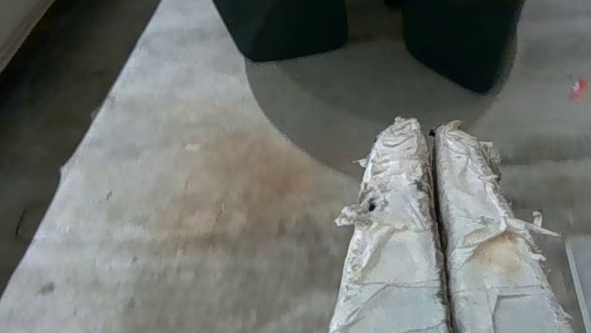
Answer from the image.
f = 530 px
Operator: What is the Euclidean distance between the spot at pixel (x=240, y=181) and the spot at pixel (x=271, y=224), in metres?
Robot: About 0.120 metres.
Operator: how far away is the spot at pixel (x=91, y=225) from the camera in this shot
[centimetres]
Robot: About 99.2 centimetres from the camera.
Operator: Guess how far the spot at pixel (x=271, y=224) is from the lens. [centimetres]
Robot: The depth is 91.5 centimetres.
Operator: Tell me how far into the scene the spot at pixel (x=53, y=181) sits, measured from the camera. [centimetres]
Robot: I'd say 109.2 centimetres.
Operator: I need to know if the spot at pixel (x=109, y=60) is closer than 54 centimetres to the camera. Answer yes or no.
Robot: no
